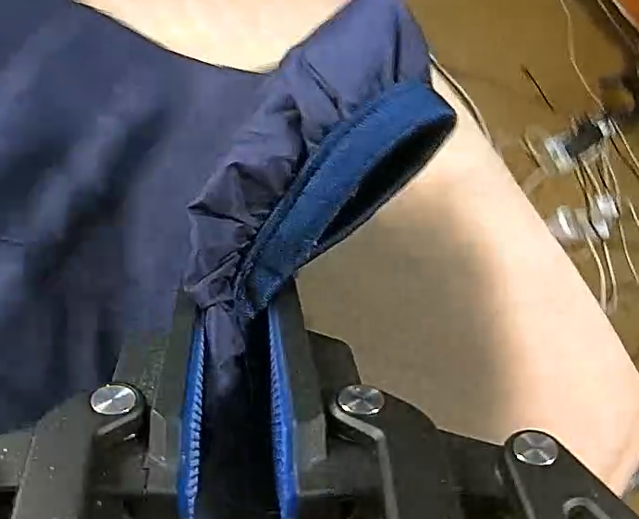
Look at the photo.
Q1. what is distance of the spot at pixel (578, 46) to the camera
[inches] Number only.
A1. 47.6

Q2. what is distance of the spot at pixel (591, 395) to the camera
[inches] Number only.
A2. 14.1

Q3. what is distance of the spot at pixel (501, 80) to the camera
[inches] Number only.
A3. 39.3

Q4. what is distance of the spot at pixel (74, 493) to the camera
[inches] Number only.
A4. 2.4

Q5. what is distance of the spot at pixel (553, 20) to the camera
[inches] Number only.
A5. 47.5

Q6. what is distance of the spot at pixel (514, 505) to the camera
[inches] Number only.
A6. 2.6

Q7. depth of the spot at pixel (262, 272)
[inches] Number only.
A7. 4.2

Q8. What is the distance between the spot at pixel (514, 505) and the spot at pixel (74, 493), measured point to point? [inches] Number only.
A8. 2.2

